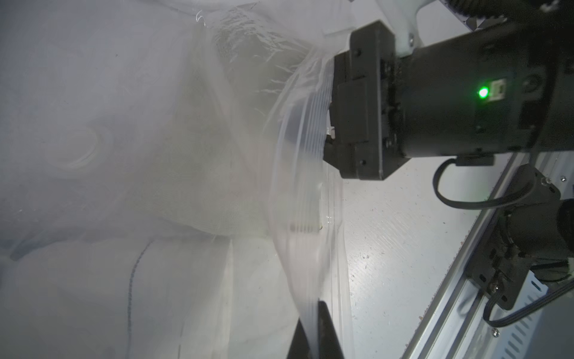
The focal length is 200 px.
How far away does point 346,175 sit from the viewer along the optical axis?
0.399 feet

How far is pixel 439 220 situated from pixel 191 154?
314 millimetres

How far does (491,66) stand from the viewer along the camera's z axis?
8.5cm

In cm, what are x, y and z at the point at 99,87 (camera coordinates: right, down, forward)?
(-21.7, -10.1, 22.0)

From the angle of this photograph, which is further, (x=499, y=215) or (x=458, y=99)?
(x=499, y=215)

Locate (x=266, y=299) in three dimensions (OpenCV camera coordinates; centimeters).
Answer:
(-3.1, 11.3, 21.3)

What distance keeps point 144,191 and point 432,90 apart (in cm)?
25.3

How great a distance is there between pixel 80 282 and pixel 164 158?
0.422ft

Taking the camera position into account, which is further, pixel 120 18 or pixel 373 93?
pixel 120 18

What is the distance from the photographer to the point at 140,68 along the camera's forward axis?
9.10 inches

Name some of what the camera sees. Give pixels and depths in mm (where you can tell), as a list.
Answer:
- blurred round valve (74, 147): 204 mm
- pale green folded towel (217, 149)

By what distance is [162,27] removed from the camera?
24.3cm

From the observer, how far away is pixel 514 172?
11.21 inches

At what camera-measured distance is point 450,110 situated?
0.096m

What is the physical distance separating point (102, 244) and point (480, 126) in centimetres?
30.0

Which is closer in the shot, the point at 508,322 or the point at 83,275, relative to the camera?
the point at 83,275

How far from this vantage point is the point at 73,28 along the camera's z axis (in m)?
0.229

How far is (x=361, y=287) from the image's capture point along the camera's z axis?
23.4 centimetres
